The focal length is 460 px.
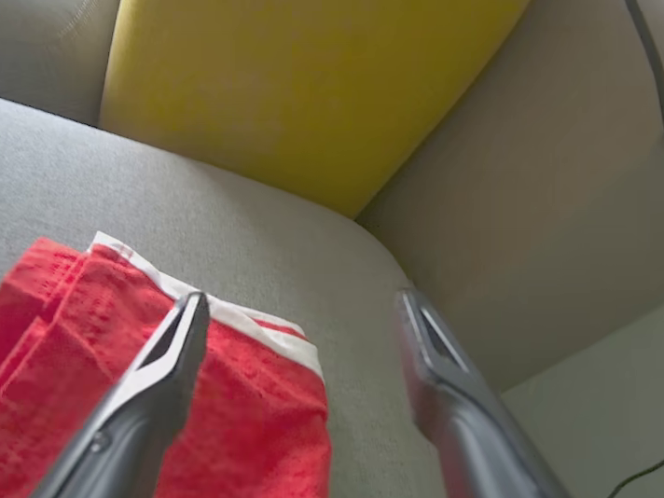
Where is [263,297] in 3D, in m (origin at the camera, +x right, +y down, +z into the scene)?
(-0.047, 0.033, 0.315)

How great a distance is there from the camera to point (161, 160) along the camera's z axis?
354 mm

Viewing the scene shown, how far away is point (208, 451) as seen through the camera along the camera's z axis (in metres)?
0.198

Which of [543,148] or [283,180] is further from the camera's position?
[283,180]

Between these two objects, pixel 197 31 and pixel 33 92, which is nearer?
pixel 197 31

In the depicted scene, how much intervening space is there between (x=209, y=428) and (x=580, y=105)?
12.18 inches

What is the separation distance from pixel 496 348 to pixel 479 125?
22.2 centimetres

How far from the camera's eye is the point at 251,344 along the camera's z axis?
251 mm

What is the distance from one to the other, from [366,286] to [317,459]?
0.624ft

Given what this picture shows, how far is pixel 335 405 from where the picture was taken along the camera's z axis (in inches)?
11.55

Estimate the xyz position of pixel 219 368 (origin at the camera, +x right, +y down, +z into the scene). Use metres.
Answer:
(-0.054, 0.058, 0.223)

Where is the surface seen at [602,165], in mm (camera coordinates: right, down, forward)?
(175, -54, 311)

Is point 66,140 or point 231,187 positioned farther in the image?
point 231,187

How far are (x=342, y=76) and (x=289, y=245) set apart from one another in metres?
0.146

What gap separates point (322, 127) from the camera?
411mm

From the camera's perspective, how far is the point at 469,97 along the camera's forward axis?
0.403m

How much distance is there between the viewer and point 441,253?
1.347 ft

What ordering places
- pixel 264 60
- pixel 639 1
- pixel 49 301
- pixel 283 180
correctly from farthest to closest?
pixel 283 180, pixel 264 60, pixel 639 1, pixel 49 301

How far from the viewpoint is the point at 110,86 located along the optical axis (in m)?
0.381

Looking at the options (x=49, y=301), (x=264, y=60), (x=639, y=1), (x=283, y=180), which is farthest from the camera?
(x=283, y=180)

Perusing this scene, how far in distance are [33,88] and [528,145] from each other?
439 mm

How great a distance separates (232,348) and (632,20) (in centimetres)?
31.6

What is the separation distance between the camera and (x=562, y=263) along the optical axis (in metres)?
0.371
